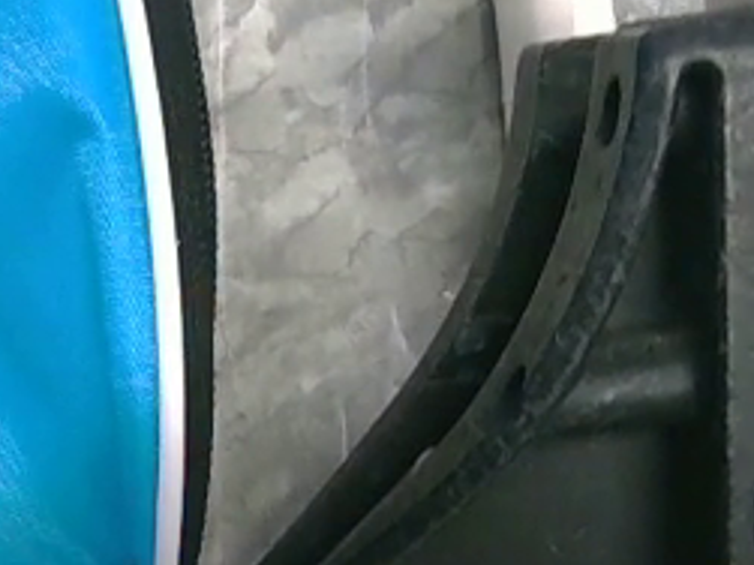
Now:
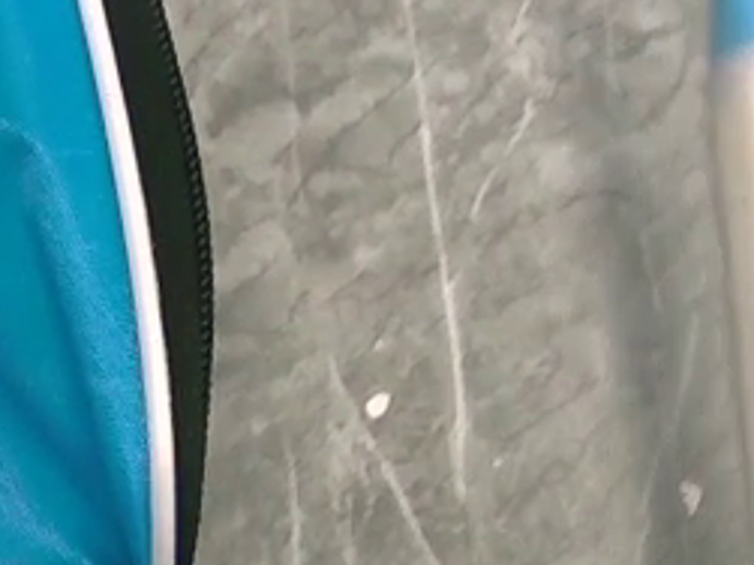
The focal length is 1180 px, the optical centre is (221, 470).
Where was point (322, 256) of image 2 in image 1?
[391, 192]
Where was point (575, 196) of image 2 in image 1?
hidden
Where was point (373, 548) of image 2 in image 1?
hidden
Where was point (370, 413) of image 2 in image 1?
hidden
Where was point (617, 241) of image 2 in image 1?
hidden
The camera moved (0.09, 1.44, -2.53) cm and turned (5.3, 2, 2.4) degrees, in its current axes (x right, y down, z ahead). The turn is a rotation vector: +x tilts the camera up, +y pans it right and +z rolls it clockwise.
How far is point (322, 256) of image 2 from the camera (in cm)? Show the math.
Match in image 1: (391, 192)
Lens distortion: small
With the camera's turn undone = (391, 192) rotated by (-5.3, -2, -2.4) degrees = (337, 300)
Parallax in y = 300 - 256 = 44 px
Pixels from centre = 300 - 470 = -170 px
Depth = (focal length × move down - pixels from centre × move ahead) / parallax = (1180 × 1.44 - (-170) × (-2.53)) / 44 = (1699.2 - 430.1) / 44 = 1269.1 / 44 = 28.8 cm
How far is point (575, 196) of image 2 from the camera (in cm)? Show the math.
Match in image 1: hidden, so can't triangulate
Depth ≈ 33.3 cm
